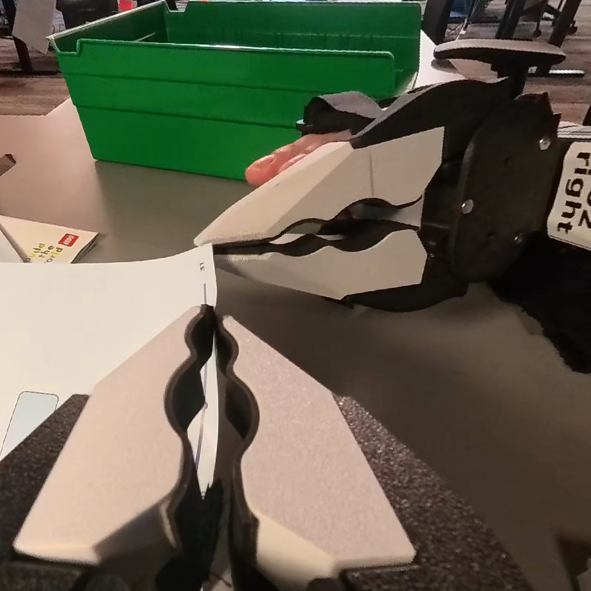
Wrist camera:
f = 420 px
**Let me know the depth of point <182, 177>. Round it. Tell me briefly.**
Along the camera's viewing axis, point <182, 177> is 40 cm out.

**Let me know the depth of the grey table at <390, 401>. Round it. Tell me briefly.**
Along the camera's viewing axis, the grey table at <390, 401> is 22 cm out.

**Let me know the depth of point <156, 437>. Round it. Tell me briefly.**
Along the camera's viewing axis, point <156, 437> is 8 cm out.

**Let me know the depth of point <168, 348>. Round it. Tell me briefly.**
Along the camera's viewing axis, point <168, 348> is 11 cm out.

